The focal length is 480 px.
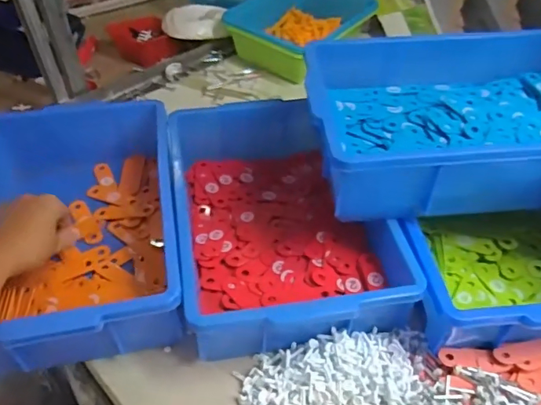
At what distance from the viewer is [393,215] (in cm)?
53.0

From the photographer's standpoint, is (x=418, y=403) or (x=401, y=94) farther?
(x=401, y=94)

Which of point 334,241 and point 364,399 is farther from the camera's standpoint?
point 334,241

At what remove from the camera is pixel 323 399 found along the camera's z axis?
0.474 metres

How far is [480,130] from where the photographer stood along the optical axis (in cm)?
58.9

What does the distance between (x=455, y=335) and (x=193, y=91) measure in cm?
64.8

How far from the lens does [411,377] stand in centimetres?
48.5

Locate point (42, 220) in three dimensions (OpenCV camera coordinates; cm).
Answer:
(-25.3, 2.2, 53.8)

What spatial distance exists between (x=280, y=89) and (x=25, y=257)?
57.8 cm

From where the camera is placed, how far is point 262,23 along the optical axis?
3.403 ft

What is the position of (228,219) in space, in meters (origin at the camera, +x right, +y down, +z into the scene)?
(-0.057, 0.025, 0.656)

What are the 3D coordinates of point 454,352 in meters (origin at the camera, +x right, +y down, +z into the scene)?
(0.200, 0.163, 0.510)

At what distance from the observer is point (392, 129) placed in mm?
621

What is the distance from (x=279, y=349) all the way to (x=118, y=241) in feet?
0.881

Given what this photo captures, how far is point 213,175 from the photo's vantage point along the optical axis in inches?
28.70

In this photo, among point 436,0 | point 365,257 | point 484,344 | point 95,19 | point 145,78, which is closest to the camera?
point 484,344

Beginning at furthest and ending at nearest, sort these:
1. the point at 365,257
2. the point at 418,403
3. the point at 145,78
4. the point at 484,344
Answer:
the point at 145,78 → the point at 365,257 → the point at 484,344 → the point at 418,403

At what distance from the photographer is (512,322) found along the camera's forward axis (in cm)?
45.8

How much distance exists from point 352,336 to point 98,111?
51.4cm

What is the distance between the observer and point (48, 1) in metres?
0.766

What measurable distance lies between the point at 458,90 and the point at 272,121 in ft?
0.852

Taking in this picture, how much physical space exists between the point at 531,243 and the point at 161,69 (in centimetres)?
72.2

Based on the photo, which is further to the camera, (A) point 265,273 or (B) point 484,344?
(A) point 265,273
